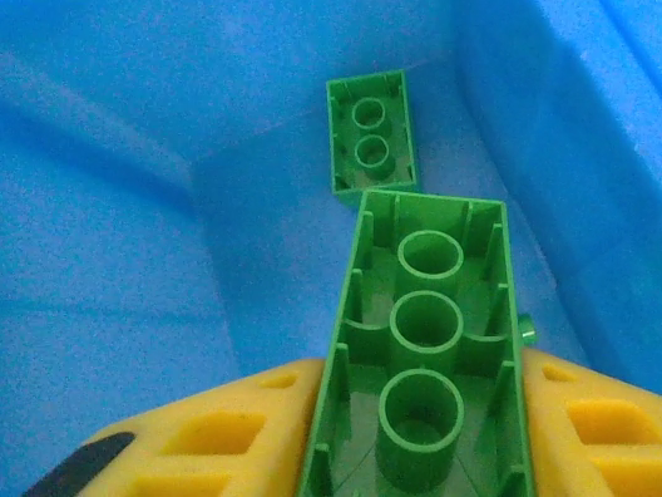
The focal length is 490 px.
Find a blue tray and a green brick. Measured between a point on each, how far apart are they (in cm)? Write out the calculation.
Blue tray: at (174, 29), depth ≈ 15.0 cm
Green brick: at (419, 412), depth ≈ 8.6 cm
Gap across the image ≈ 11.5 cm
Depth gap = 15.0 - 8.6 = 6.4 cm
Straight-line distance = √(gap across the image² + depth gap²) = √(11.5² + 6.4²) = 13.2 cm
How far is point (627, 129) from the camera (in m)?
0.086
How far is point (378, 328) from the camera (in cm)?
8.7
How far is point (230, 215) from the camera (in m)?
0.210
